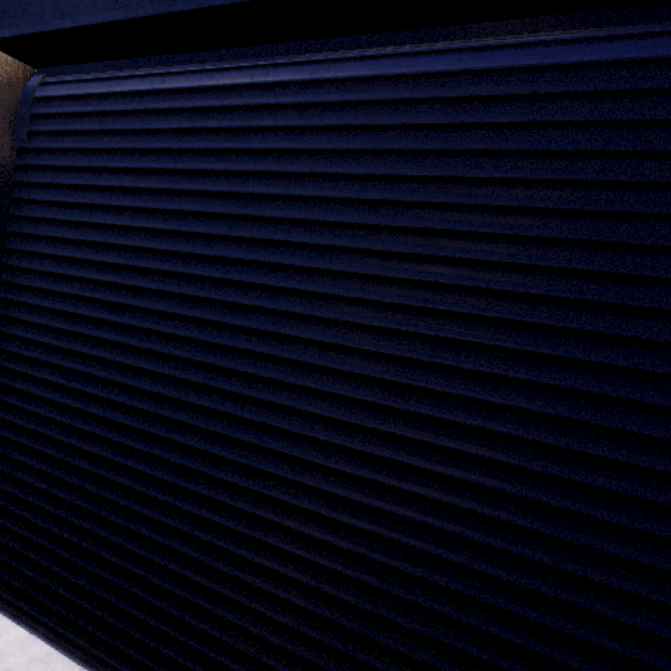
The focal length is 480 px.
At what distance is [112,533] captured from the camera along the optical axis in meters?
3.40

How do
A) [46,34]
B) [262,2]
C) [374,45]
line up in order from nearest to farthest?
[262,2] < [374,45] < [46,34]

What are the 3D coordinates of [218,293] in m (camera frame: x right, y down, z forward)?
(-0.74, -0.28, 2.97)

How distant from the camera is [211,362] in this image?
3.02 meters

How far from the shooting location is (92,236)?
11.1ft

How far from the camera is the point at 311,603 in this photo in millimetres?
2806

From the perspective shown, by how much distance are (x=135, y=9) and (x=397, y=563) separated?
354cm

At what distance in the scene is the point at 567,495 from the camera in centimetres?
226

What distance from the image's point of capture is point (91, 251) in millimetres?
3406

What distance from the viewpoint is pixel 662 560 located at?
2133 mm

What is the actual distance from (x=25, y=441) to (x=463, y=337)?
344cm

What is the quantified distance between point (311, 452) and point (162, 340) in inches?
49.7

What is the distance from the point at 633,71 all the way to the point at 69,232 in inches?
144

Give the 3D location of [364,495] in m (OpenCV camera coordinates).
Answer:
(0.15, 0.85, 2.65)

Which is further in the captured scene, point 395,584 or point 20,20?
point 20,20

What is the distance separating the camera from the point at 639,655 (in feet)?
7.18

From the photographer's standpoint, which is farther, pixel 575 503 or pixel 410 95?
pixel 410 95

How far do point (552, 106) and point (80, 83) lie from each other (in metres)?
3.34

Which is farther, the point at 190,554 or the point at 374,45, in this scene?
the point at 190,554

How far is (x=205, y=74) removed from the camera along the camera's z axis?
9.77ft

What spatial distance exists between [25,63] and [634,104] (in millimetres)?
4319

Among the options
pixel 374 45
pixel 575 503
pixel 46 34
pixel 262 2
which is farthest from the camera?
pixel 46 34

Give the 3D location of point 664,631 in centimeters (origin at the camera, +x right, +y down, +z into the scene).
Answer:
(138, 123, 215)
